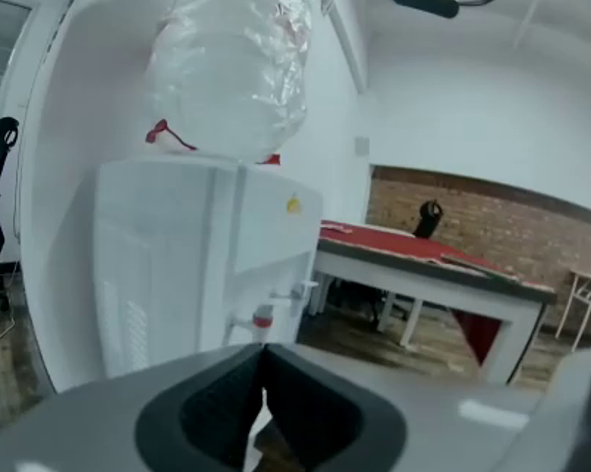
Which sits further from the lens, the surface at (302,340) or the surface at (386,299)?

The surface at (386,299).

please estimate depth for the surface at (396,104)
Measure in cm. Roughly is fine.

209 cm.

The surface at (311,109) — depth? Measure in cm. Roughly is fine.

106 cm.

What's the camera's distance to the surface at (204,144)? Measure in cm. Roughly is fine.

25 cm.

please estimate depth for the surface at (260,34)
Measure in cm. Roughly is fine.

23 cm.

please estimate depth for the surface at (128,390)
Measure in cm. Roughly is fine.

5 cm.

